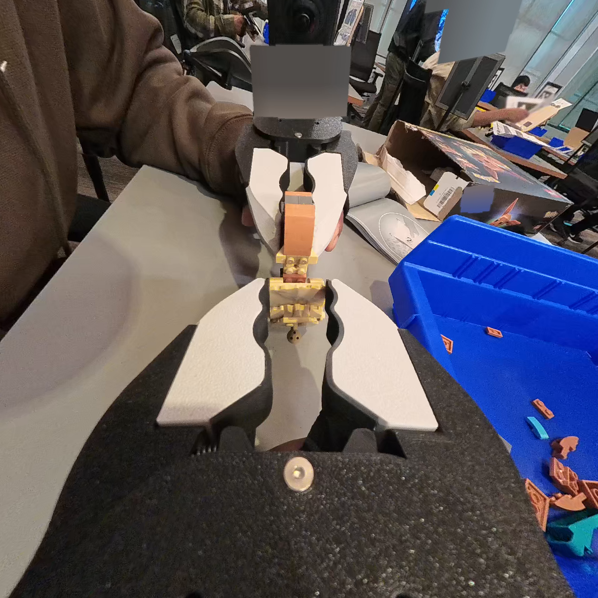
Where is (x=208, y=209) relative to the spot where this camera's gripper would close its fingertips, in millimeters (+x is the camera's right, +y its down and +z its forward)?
(-104, -95, 146)

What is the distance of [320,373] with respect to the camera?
19.6 cm

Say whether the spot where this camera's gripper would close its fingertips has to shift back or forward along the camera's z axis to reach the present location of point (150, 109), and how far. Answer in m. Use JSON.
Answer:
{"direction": "forward", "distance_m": 0.143}

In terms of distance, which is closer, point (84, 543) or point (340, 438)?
point (84, 543)

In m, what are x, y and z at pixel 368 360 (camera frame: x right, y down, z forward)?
(0.023, 0.020, 0.081)

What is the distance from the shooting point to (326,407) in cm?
7.9

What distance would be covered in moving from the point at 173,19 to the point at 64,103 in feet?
9.07

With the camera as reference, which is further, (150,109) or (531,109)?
(531,109)

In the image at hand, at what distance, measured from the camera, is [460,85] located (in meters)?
1.51

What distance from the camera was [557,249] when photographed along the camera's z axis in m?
0.22

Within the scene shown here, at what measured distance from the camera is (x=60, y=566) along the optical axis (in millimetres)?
41

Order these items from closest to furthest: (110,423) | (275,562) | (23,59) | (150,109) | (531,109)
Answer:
(275,562) → (110,423) → (23,59) → (150,109) → (531,109)

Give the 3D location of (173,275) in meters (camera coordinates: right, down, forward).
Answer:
(-0.109, -0.020, 0.217)

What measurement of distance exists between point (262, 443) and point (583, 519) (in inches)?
8.38

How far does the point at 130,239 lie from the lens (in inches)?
9.07

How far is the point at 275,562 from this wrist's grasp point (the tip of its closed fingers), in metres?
0.12

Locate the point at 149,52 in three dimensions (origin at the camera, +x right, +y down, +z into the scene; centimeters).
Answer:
(-16.8, -27.8, 28.3)

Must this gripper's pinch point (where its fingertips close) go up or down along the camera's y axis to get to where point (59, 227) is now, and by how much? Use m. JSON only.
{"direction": "up", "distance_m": 0.053}

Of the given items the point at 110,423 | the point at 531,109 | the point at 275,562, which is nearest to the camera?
the point at 275,562

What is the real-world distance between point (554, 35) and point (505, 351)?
7817 mm

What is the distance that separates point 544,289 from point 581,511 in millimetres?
177

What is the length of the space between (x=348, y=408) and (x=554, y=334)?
356 millimetres

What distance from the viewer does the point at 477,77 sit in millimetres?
1463

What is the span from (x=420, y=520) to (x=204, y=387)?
0.186ft

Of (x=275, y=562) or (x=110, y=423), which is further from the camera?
(x=110, y=423)

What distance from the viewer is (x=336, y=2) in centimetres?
15.1

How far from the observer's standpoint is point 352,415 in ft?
0.22
